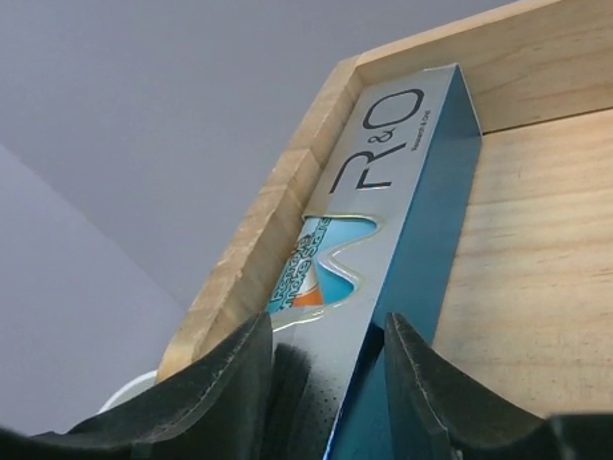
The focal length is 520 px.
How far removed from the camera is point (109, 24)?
1.763 ft

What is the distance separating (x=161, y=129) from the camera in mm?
627

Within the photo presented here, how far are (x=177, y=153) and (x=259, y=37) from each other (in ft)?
0.742

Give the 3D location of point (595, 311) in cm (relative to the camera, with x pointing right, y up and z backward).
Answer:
(8.9, -2.5, -15.2)

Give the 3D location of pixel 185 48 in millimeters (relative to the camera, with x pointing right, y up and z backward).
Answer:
(-115, 173, -518)

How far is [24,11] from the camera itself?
0.575m

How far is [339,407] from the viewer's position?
0.408ft

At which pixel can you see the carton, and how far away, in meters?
(378, 174), 0.191 meters

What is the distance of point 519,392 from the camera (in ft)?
0.483

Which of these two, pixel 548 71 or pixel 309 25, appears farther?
pixel 309 25

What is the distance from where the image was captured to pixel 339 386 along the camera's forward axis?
0.423 feet

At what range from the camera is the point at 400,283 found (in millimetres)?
159

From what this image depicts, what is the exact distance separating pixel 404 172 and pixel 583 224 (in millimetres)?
66

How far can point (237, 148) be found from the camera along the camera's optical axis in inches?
23.40

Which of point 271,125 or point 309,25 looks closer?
point 309,25

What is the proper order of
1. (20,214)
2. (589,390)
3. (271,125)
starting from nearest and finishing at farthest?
1. (589,390)
2. (271,125)
3. (20,214)

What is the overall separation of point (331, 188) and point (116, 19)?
1.394ft

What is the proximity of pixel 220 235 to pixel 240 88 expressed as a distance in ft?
0.912
